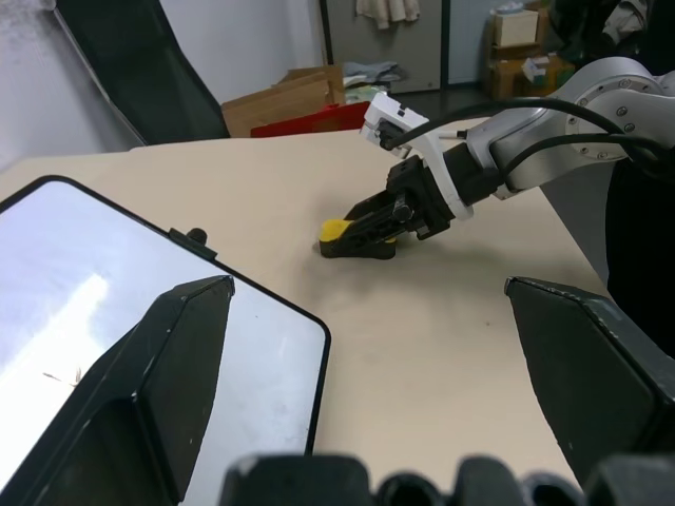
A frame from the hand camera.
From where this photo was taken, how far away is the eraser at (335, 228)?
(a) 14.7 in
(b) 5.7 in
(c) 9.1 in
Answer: (a) 14.7 in
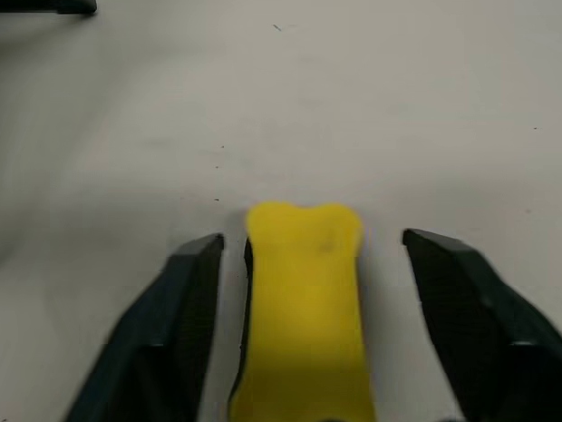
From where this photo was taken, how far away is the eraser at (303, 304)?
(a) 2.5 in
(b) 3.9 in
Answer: (b) 3.9 in
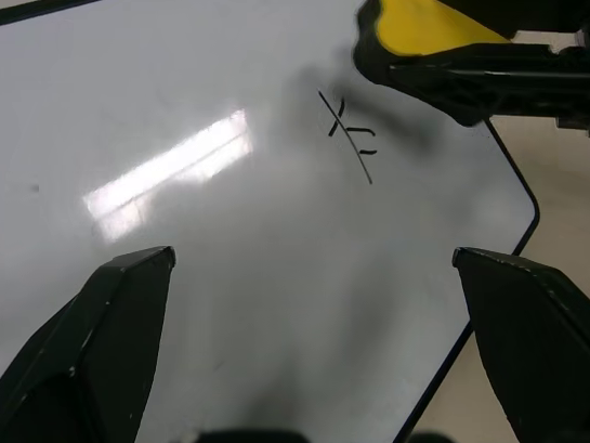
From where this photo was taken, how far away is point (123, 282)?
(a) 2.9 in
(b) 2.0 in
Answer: (a) 2.9 in
